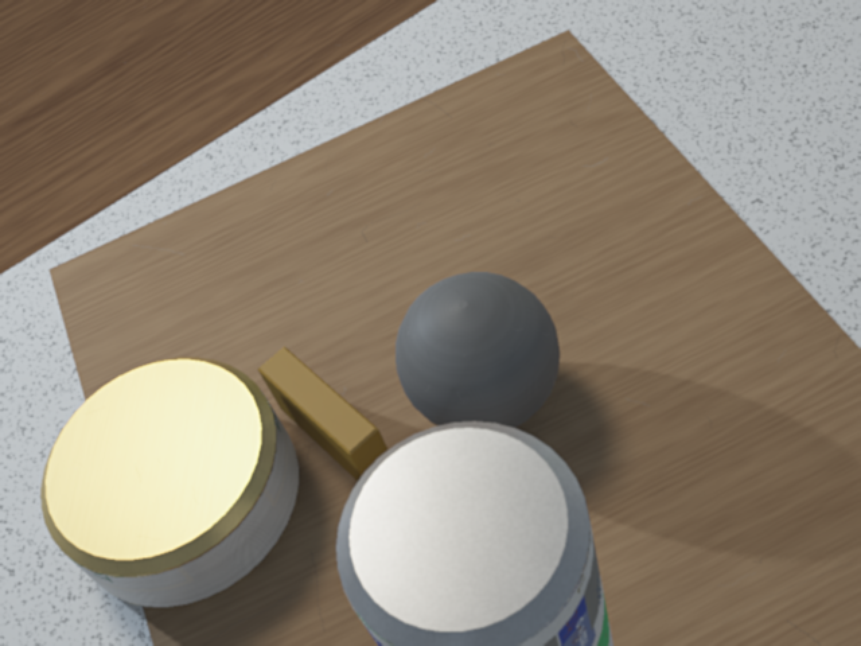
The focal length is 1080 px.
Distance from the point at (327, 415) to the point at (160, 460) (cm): 5.8
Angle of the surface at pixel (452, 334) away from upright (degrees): 67
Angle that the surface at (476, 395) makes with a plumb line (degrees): 27
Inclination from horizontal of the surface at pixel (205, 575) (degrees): 90
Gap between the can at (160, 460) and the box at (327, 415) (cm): 0.4
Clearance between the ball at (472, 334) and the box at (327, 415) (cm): 1.5
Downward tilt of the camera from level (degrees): 52
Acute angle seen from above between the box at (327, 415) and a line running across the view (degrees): 47
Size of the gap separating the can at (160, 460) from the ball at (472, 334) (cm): 4.5
